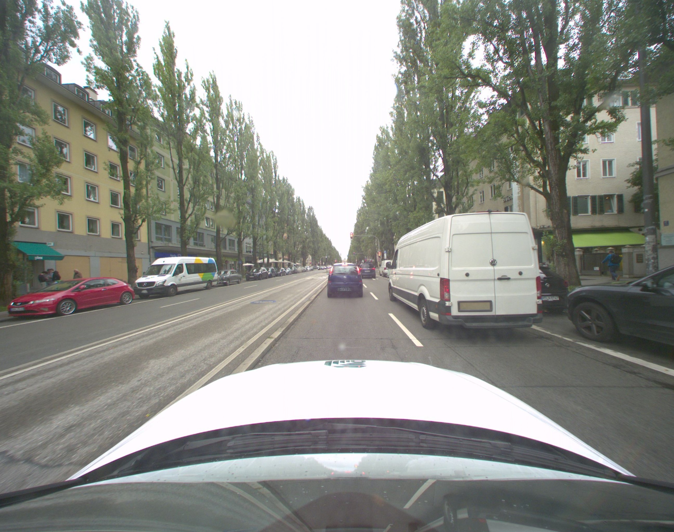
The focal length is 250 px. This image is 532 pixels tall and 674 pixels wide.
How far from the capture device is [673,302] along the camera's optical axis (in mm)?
3597

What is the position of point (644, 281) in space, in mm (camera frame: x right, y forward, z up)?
(4705, 3918, -268)

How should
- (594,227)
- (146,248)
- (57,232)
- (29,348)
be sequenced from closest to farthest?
(29,348), (57,232), (594,227), (146,248)

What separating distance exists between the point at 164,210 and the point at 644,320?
26.7m

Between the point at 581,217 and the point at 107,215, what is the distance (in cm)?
4272

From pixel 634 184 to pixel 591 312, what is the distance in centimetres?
2469

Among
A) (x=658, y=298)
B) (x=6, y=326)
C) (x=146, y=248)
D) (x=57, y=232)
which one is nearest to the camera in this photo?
(x=658, y=298)

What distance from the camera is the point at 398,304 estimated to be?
933cm

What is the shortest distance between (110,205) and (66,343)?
25.8 m

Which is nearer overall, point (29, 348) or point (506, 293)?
point (506, 293)

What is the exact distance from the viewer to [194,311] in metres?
8.31

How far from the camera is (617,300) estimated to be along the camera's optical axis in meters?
5.21

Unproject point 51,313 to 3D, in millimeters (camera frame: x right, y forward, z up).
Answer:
(-11045, 9608, -1856)

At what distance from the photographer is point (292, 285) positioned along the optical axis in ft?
57.3

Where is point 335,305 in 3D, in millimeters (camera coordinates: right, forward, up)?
(-230, 9413, -1496)

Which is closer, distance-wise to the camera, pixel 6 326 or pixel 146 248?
pixel 6 326

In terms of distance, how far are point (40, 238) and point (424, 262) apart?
27.3 m

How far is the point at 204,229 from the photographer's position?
3971cm

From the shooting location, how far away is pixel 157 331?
224 inches

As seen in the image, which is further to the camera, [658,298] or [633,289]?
[633,289]

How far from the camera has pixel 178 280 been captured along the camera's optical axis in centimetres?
1633

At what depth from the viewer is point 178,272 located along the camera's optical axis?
16.2 m

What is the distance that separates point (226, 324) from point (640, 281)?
785 centimetres
